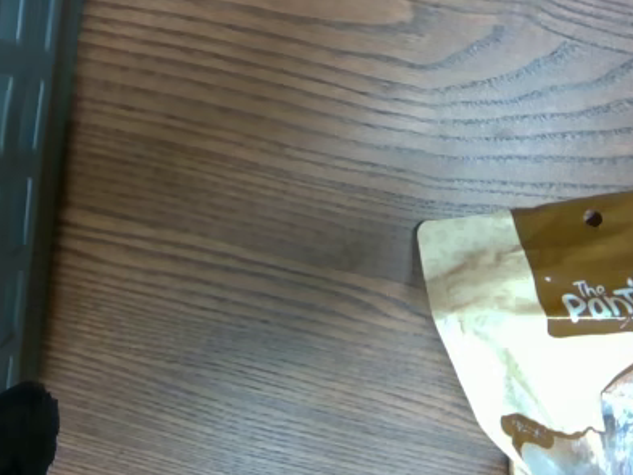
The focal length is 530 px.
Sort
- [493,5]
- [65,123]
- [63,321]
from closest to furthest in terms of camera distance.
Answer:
1. [493,5]
2. [65,123]
3. [63,321]

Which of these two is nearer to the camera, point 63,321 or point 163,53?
point 163,53

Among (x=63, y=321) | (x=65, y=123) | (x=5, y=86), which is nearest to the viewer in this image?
(x=5, y=86)

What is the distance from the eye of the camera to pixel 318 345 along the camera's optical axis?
0.254 m

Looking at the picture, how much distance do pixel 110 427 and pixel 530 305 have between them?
213 mm

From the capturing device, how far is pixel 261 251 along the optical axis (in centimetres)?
24.6

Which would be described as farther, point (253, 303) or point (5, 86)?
point (253, 303)

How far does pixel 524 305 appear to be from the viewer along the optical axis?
209 mm

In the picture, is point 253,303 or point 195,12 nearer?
point 195,12

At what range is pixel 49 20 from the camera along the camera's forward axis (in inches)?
7.39

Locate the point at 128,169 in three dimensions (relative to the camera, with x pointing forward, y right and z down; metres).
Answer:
(0.243, -0.086, -0.031)

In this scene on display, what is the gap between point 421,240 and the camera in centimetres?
23.8

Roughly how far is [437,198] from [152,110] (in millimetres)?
135

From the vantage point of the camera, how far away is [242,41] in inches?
8.97

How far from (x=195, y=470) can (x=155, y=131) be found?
172 mm

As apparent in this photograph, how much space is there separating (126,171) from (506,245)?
0.580 feet

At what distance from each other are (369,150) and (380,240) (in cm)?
4.2

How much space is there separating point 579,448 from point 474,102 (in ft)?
0.523

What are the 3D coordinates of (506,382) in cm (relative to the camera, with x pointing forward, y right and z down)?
(22.0, 8.1, 6.2)

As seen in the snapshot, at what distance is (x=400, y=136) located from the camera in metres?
0.231

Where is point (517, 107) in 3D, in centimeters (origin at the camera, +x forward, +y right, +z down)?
(22.5, 8.9, -5.7)

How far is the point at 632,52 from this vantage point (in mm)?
217

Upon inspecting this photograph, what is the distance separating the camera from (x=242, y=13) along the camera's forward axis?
0.740 feet
